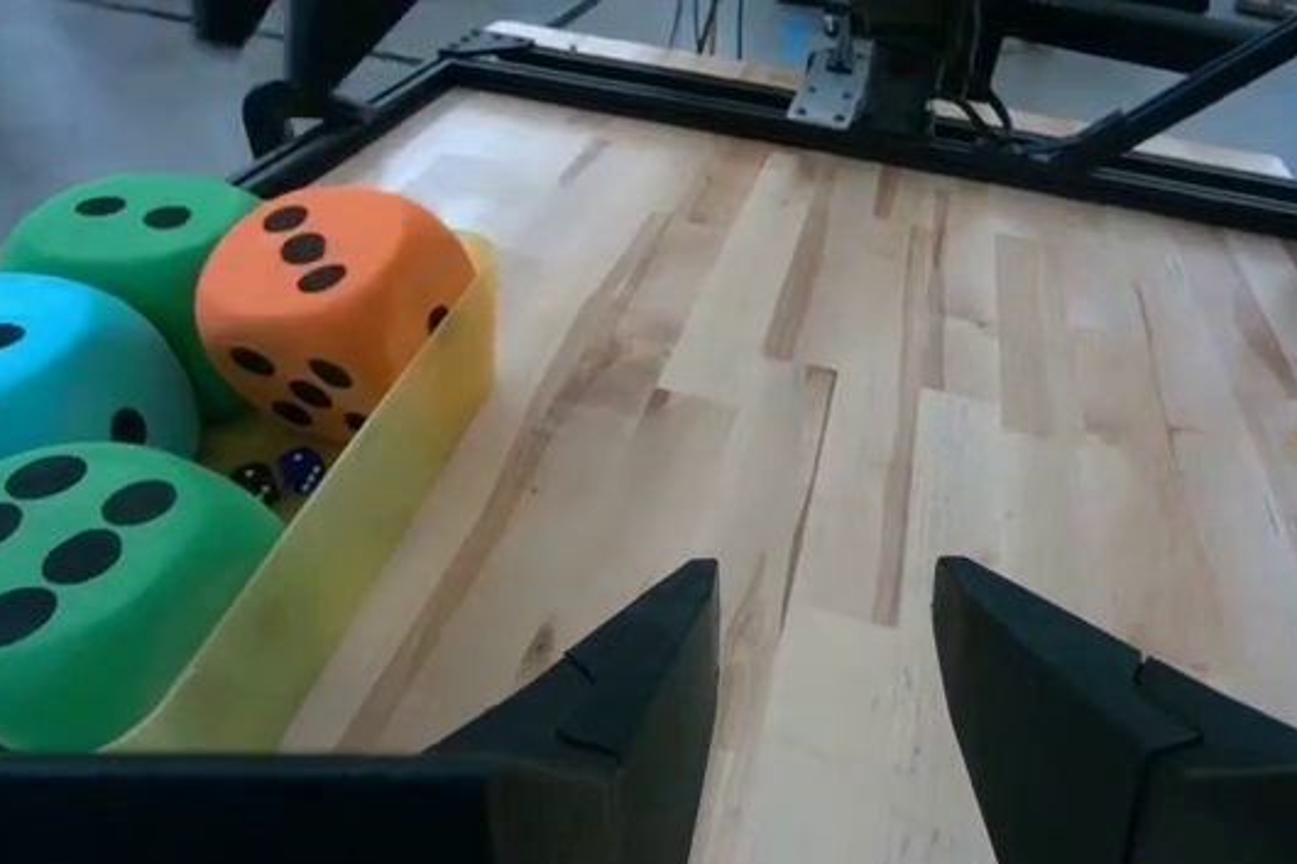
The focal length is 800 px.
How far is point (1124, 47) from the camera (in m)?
0.873
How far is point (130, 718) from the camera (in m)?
0.191
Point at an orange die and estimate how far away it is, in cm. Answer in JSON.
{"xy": [338, 272], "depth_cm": 29.2}
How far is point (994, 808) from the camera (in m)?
0.086
